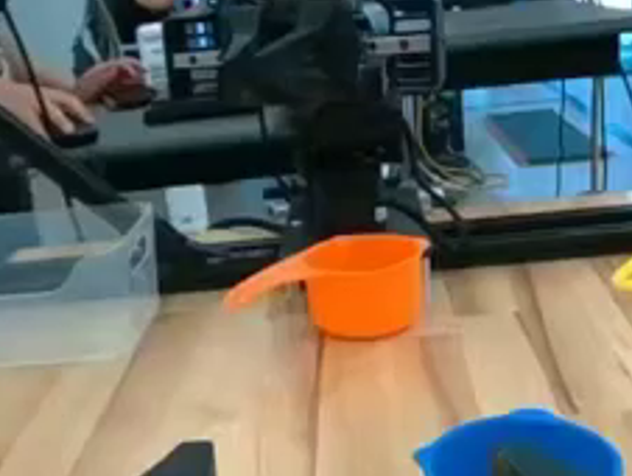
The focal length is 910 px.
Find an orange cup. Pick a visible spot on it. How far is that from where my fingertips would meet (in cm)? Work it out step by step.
Where the fingertips would meet: pixel (364, 475), depth ≈ 10.9 cm
Orange cup: pixel (356, 298), depth ≈ 61.8 cm
Forward = object depth − fingertip depth = 61.8 − 10.9 = 50.9 cm
Right of the fingertips ≈ 4.4 cm
Down from the fingertips ≈ -3.4 cm
Straight-line distance = √(forward² + right² + down²) = √(50.9² + 4.4² + (-3.4)²) = 51.2 cm
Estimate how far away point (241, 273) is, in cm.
76.9
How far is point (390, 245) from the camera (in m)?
0.67
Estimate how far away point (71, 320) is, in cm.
66.0
